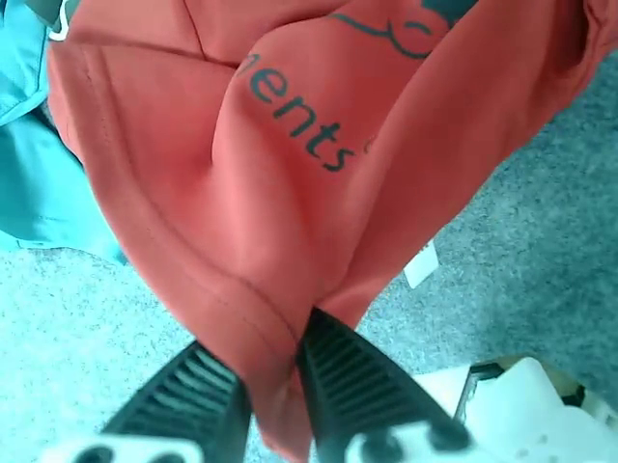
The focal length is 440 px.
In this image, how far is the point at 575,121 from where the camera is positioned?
0.607 feet

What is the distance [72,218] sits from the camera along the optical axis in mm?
222

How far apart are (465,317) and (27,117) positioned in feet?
0.767

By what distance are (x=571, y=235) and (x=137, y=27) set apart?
0.655 ft

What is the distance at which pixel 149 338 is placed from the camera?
0.234 metres

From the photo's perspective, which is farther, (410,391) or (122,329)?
(122,329)

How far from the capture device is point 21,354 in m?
0.247

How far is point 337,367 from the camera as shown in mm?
100

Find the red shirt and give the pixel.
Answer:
(290, 164)

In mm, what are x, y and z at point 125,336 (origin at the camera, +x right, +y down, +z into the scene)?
(-94, 57, 235)

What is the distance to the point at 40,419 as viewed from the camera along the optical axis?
0.260m

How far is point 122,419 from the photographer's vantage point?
85 millimetres

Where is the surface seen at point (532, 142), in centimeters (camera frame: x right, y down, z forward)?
(9.9, -3.7, 18.9)

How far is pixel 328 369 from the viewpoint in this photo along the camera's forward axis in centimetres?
10.0

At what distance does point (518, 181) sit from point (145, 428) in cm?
17.8

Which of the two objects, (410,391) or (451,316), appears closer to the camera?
(410,391)

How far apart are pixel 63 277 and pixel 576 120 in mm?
253
